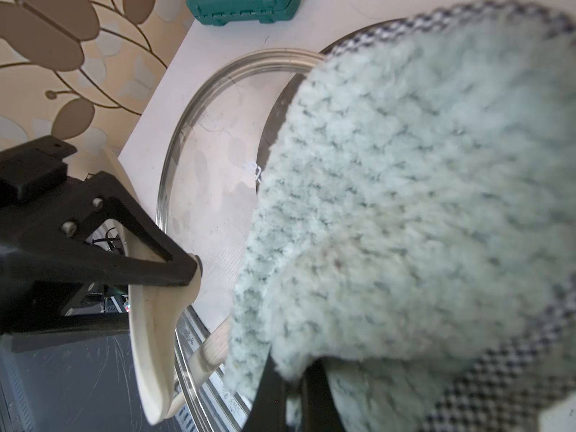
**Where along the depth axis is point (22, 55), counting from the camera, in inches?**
17.2 inches

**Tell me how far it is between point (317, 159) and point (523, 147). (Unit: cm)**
5.9 centimeters

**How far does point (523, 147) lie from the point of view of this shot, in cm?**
6.1 centimeters

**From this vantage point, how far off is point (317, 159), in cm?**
9.3 centimeters

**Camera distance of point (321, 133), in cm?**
8.9 centimeters

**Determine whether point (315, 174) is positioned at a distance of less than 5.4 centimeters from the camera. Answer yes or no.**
no

